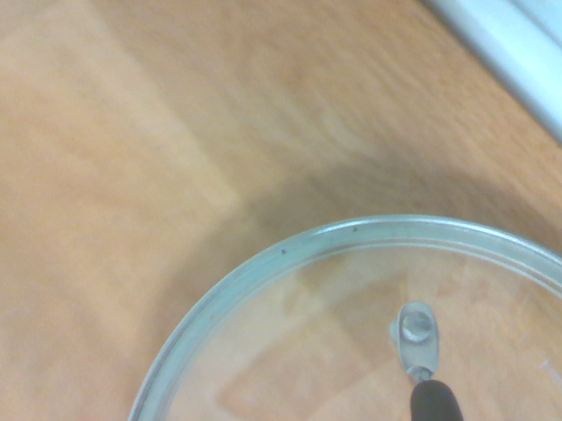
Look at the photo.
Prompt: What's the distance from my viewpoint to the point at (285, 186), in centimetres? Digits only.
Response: 23.1

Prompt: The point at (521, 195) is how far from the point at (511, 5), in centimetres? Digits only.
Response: 8.0

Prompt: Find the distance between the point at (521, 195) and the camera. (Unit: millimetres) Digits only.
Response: 222

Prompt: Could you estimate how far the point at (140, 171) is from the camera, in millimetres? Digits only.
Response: 240

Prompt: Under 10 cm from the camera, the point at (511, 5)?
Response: no

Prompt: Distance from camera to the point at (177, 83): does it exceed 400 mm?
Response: no

